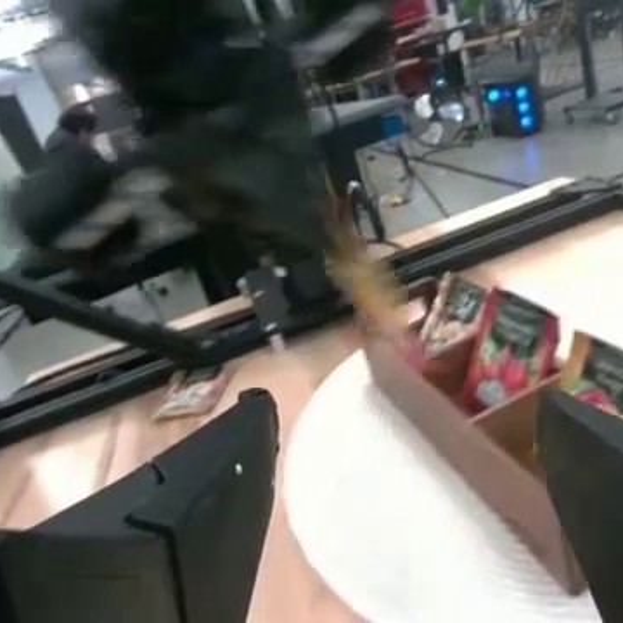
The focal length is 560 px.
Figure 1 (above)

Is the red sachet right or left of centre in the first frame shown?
right
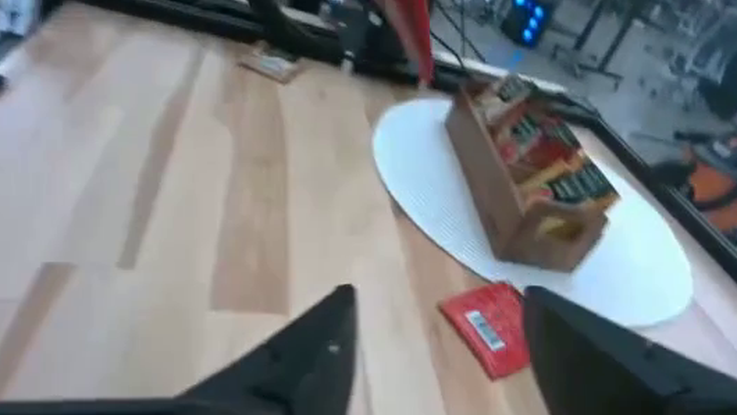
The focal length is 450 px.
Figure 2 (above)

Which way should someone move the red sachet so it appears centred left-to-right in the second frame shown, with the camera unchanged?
left
